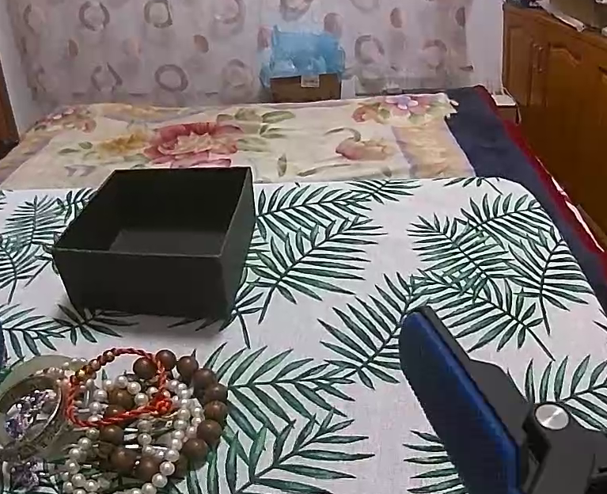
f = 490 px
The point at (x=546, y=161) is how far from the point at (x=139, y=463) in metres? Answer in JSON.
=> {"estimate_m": 2.01}
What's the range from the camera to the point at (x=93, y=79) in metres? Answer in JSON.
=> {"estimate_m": 2.13}
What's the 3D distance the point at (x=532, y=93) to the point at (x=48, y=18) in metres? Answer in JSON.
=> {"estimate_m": 2.28}
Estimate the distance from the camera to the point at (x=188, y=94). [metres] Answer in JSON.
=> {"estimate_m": 2.20}
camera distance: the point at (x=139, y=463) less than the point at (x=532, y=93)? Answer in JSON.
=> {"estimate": true}
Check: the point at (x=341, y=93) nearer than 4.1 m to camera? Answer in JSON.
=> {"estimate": true}
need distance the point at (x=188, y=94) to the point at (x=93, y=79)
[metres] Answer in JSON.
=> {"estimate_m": 0.49}
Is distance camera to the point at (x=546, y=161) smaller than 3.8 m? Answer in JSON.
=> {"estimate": true}
